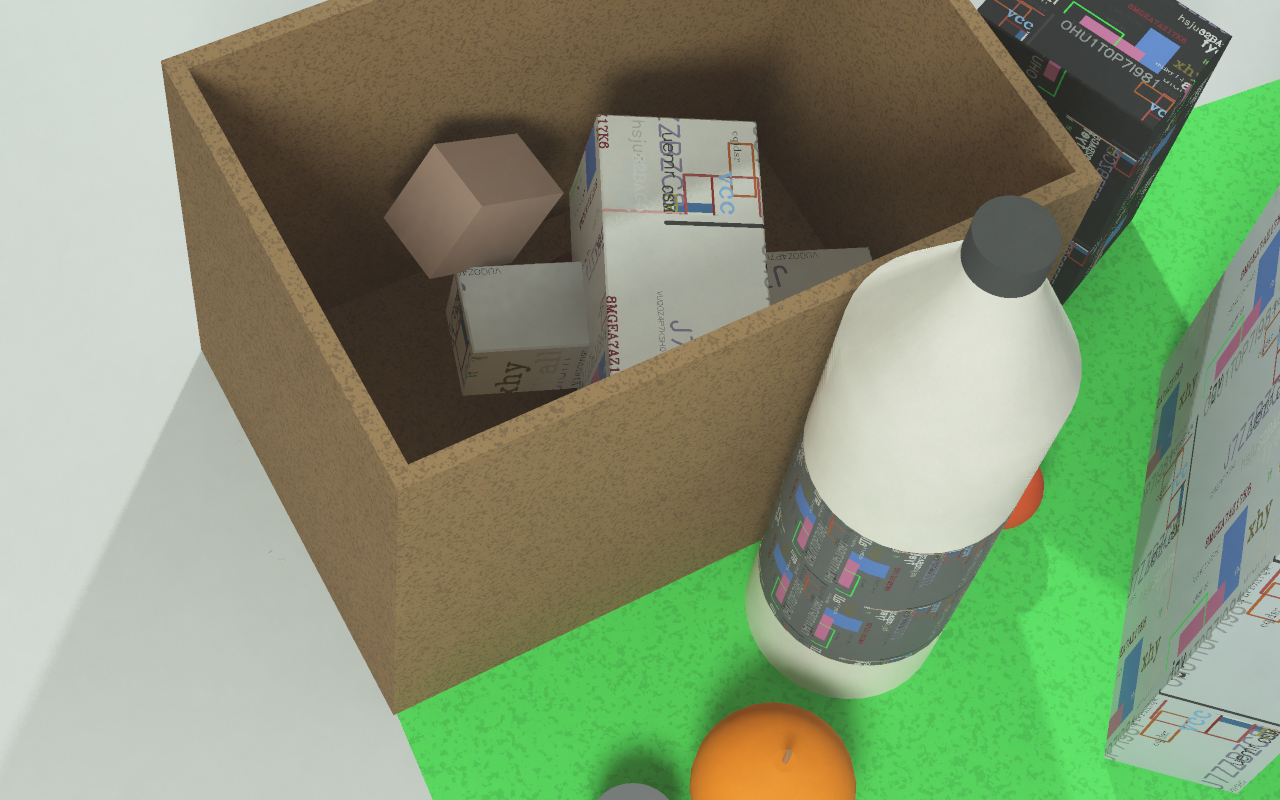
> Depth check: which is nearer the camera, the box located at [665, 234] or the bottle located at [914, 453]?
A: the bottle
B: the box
A
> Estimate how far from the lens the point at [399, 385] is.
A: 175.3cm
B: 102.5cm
B
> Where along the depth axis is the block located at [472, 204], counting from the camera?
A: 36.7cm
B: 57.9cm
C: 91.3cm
C
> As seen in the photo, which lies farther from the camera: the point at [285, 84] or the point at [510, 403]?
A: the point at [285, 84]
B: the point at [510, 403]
B
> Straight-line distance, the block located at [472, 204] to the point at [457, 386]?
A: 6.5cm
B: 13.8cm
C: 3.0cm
B
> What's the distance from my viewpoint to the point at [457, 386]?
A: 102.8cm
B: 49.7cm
A
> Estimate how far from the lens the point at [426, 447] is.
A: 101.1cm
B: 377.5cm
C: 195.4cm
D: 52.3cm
A
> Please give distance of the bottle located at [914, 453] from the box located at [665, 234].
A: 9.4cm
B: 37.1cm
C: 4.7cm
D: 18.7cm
D
